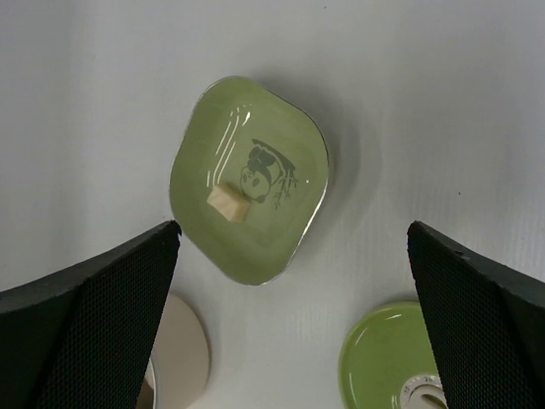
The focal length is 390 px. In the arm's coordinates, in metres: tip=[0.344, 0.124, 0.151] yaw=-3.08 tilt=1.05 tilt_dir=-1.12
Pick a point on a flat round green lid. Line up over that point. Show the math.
Flat round green lid: at (384, 355)
Where the gripper would land: (399, 215)
Error right in the image ≈ -0.010 m
Error up in the image ≈ -0.094 m
Image right, in the arm's axes = (cos(yaw), sin(yaw)) = (cos(-3.08), sin(-3.08)) = (-0.998, -0.062)
Image up, in the arm's axes = (-sin(yaw), cos(yaw)) = (0.062, -0.998)
Move = error right × image right + error up × image up = -0.010 × (-0.998, -0.062) + (-0.094) × (0.062, -0.998) = (0.004, 0.094) m
Target = tip + move = (0.344, 0.124) + (0.004, 0.094) = (0.348, 0.218) m
Distance to move = √(0.004² + 0.094²) = 0.094 m
Lined up to begin with (within 0.02 m)? 0.094 ≥ 0.02, so no
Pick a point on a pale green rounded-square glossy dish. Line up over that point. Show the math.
Pale green rounded-square glossy dish: at (206, 146)
Where the gripper would land: (399, 215)
Error right in the image ≈ -0.164 m
Error up in the image ≈ 0.055 m
Image right, in the arm's axes = (cos(yaw), sin(yaw)) = (cos(-3.08), sin(-3.08)) = (-0.998, -0.062)
Image up, in the arm's axes = (-sin(yaw), cos(yaw)) = (0.062, -0.998)
Move = error right × image right + error up × image up = -0.164 × (-0.998, -0.062) + 0.055 × (0.062, -0.998) = (0.167, -0.045) m
Target = tip + move = (0.344, 0.124) + (0.167, -0.045) = (0.511, 0.079) m
Distance to move = √(0.167² + (-0.045)²) = 0.173 m
Lined up to begin with (within 0.02 m)? 0.173 ≥ 0.02, so no
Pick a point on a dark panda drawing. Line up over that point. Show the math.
Dark panda drawing: at (263, 173)
Where the gripper would land: (399, 215)
Error right in the image ≈ -0.114 m
Error up in the image ≈ 0.031 m
Image right, in the arm's axes = (cos(yaw), sin(yaw)) = (cos(-3.08), sin(-3.08)) = (-0.998, -0.062)
Image up, in the arm's axes = (-sin(yaw), cos(yaw)) = (0.062, -0.998)
Move = error right × image right + error up × image up = -0.114 × (-0.998, -0.062) + 0.031 × (0.062, -0.998) = (0.116, -0.024) m
Target = tip + move = (0.344, 0.124) + (0.116, -0.024) = (0.460, 0.100) m
Distance to move = √(0.116² + (-0.024)²) = 0.118 m
Lined up to begin with (within 0.02 m)? 0.118 ≥ 0.02, so no
